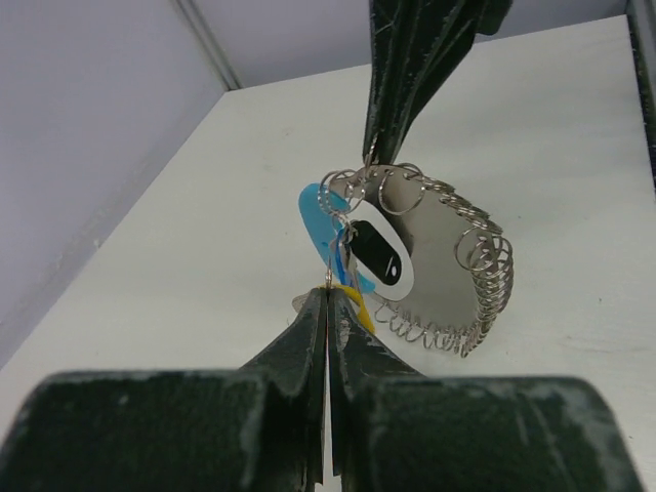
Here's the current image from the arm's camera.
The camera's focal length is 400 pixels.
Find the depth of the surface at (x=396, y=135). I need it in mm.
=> About 169 millimeters.
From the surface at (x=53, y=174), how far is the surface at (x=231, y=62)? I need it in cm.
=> About 44.9 centimeters.
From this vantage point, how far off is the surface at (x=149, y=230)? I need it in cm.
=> Looks like 60.5 centimeters.
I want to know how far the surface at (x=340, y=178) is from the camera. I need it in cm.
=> About 19.1 centimeters from the camera.
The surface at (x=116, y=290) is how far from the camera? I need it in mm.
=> Approximately 534 millimeters.
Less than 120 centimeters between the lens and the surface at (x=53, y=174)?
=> Yes.
